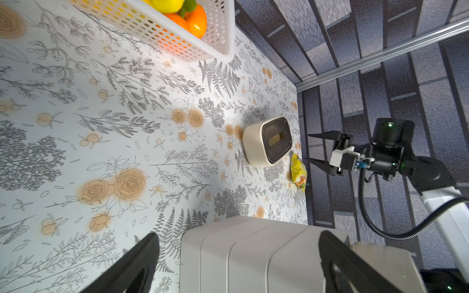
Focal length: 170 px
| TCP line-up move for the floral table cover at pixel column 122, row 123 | left: 0.175 meters, up: 0.002 meters |
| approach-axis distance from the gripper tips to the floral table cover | 0.178 meters |
